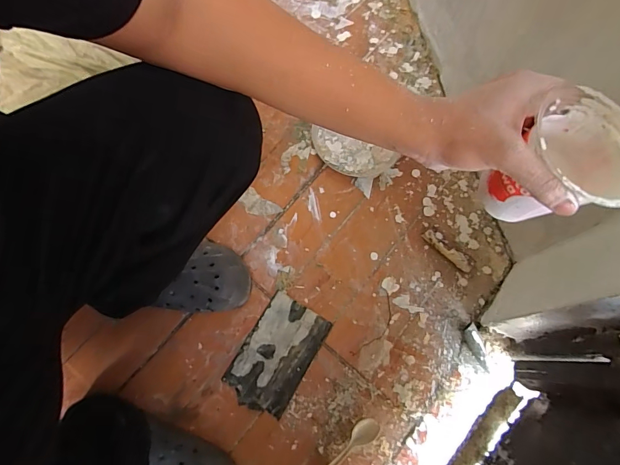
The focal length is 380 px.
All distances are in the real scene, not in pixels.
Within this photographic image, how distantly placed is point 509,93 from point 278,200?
489 mm

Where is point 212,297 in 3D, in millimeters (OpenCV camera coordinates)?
(-154, 103, 611)

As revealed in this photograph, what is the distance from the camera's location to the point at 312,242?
2.294 ft

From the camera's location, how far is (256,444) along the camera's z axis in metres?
0.609

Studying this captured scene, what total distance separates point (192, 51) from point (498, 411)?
23.61 inches

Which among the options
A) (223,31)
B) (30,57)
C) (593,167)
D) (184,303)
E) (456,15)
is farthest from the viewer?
(30,57)

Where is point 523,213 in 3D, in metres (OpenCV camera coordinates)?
(0.186, -0.016, 0.327)

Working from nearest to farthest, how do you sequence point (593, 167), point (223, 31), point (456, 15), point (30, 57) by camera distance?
point (223, 31), point (593, 167), point (456, 15), point (30, 57)

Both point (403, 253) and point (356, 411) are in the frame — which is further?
point (403, 253)

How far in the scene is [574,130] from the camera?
0.306 m

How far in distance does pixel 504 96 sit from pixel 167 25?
0.839 ft

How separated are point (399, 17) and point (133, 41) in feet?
2.430

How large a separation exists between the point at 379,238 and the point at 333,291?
13.2 cm

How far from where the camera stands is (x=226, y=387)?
24.89 inches

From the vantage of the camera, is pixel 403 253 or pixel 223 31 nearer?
pixel 223 31

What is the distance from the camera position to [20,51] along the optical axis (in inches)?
31.52

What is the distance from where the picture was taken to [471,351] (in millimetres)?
642

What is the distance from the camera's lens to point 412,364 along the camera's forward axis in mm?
642

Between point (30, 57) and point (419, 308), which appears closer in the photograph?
point (419, 308)

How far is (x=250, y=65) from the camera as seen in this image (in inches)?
11.51

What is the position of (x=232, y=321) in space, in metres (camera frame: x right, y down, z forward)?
(-0.132, 0.153, 0.661)

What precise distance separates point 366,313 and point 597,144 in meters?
0.441

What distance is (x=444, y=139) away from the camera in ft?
0.943
